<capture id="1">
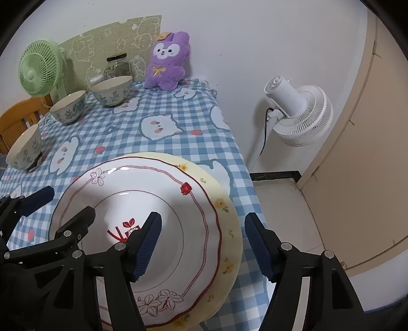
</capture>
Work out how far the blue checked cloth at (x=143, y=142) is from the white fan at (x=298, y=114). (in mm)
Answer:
530 mm.
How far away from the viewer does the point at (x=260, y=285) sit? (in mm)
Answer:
137 mm.
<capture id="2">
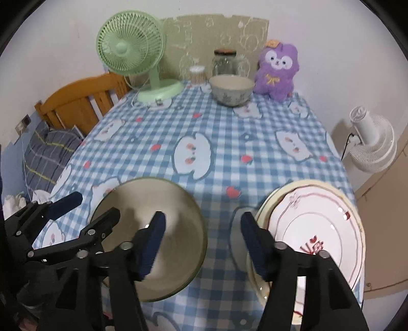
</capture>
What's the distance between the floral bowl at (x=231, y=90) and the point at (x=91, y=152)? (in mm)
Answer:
385 mm.
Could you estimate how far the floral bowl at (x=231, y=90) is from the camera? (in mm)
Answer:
331 mm.
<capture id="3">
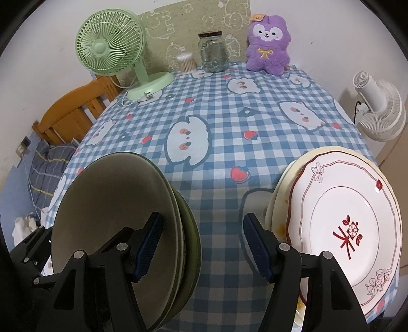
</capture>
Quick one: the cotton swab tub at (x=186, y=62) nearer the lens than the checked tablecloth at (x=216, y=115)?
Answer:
Nope.
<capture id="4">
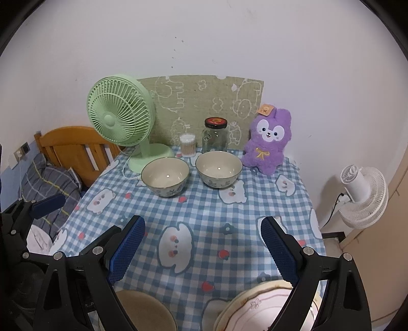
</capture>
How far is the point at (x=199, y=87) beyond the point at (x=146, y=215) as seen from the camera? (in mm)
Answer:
96 mm.
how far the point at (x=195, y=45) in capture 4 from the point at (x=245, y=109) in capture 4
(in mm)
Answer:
282 mm.
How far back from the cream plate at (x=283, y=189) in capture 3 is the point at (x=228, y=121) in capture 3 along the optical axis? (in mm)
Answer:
133 mm.
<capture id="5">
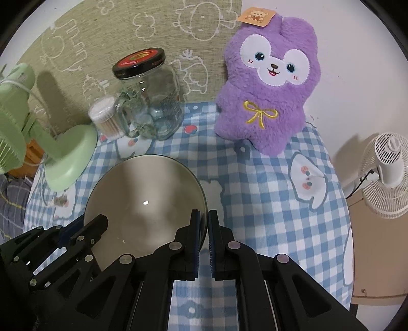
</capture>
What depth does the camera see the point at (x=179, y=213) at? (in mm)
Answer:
156 mm.
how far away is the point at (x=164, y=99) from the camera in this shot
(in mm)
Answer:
195 mm.
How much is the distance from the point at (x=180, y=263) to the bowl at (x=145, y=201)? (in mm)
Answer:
112 mm.
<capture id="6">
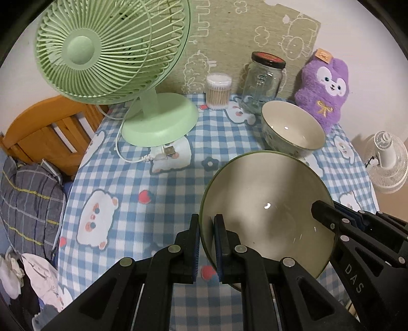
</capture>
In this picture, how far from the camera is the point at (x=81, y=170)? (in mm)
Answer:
245 mm.
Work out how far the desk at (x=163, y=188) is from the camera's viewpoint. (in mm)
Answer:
234 mm.
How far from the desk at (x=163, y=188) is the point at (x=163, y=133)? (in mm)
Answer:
107 mm.
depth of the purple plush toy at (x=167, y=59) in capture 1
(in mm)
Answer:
378 mm.
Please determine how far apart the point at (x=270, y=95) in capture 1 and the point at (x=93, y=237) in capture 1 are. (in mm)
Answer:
598 mm.
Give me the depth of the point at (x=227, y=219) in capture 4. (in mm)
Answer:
366 mm.
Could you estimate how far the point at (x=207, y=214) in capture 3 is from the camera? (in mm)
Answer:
179 mm.
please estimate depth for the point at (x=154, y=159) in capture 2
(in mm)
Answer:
302 mm.
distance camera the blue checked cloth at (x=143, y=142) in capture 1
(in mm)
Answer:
270 mm.
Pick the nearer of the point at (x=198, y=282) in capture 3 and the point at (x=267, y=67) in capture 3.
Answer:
The point at (x=198, y=282) in capture 3.
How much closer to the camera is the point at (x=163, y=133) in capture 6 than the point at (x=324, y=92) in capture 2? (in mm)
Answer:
175 mm.
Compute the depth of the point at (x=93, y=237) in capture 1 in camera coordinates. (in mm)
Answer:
130 mm.
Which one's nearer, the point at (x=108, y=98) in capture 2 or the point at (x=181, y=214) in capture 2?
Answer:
The point at (x=181, y=214) in capture 2.
